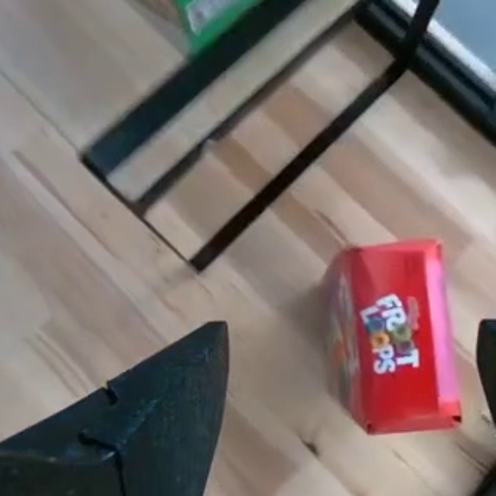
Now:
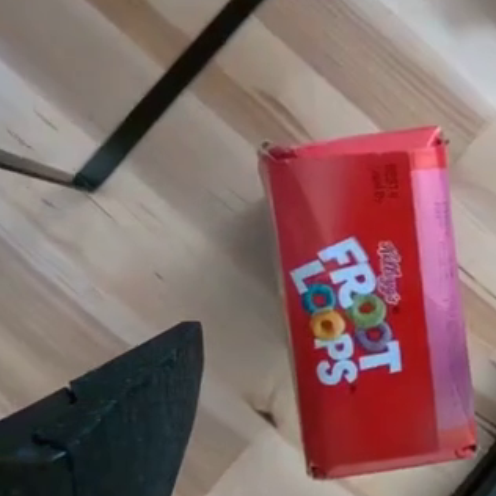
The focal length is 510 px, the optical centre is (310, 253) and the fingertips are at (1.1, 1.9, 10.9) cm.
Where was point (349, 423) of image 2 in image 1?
[390, 395]
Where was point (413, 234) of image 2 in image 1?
[426, 294]
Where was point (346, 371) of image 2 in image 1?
[389, 366]
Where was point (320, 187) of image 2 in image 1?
[377, 267]
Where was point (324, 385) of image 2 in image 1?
[376, 373]
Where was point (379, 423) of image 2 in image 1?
[407, 396]
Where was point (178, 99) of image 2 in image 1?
[262, 214]
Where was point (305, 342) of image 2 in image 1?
[367, 349]
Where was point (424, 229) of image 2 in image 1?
[431, 292]
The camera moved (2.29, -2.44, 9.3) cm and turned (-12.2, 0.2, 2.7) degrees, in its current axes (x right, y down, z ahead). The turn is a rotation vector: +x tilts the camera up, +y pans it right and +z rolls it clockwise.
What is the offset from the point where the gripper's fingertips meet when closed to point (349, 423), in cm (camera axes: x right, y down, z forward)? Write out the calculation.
In image 1: (390, 395)
Lens distortion: small
Corrected for the turn = (390, 395) rotated by (12.2, -0.2, -2.7) degrees = (389, 279)
Shift in y = 279 - 423 = -144 px
Pixels from centre = 279 - 253 = 26 px
Depth = (focal length × move down - pixels from centre × move ahead) / shift = (510 × (-2.44) - 26 × 9.3) / (-144) = (-1244.4 - 241.8) / (-144) = -1486.2 / (-144) = 10.3 cm
Right of the camera = (x - centre x) × depth / focal length = (349 - 310) × 10.3 / 510 = 0.8 cm
Down from the camera = (y - centre y) × depth / focal length = (423 - 253) × 10.3 / 510 = 3.4 cm
From the fingertips = (right, down, depth) - fingertips = (0.8, 3.4, 10.3) - (1.1, 1.9, 10.9) = (-0.3, 1.5, -0.6) cm
Would the fingertips close on that exact spot? maybe
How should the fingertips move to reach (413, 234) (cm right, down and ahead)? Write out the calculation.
In image 1: (426, 294)
Lens distortion: small
Corrected for the turn = (426, 294) rotated by (12.2, -0.2, -2.7) degrees = (424, 179)
Shift in y = 179 - 234 = -55 px
Pixels from centre = 179 - 253 = -74 px
Depth = (focal length × move down - pixels from centre × move ahead) / shift = (510 × (-2.44) - (-74) × 9.3) / (-55) = (-1244.4 - (-688.2)) / (-55) = -556.2 / (-55) = 10.1 cm
Right of the camera = (x - centre x) × depth / focal length = (413 - 310) × 10.1 / 510 = 2.0 cm
Down from the camera = (y - centre y) × depth / focal length = (234 - 253) × 10.1 / 510 = -0.4 cm
From the fingertips = (right, down, depth) - fingertips = (2.0, -0.4, 10.1) - (1.1, 1.9, 10.9) = (0.9, -2.3, -0.8) cm
Would the fingertips close on that exact spot? no
